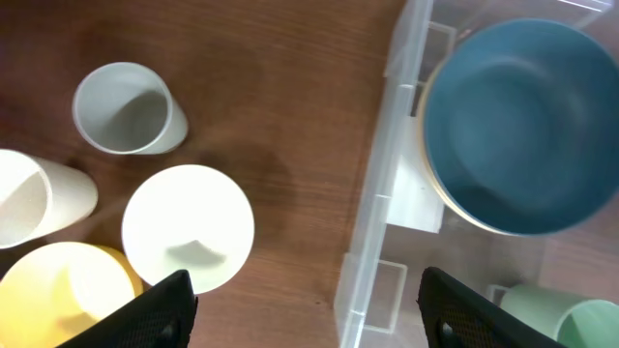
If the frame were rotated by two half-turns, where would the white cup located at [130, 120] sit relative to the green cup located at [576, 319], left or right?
left
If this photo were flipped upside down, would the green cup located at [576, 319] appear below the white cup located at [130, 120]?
no
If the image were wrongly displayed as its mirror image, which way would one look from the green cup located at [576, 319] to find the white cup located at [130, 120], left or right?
right
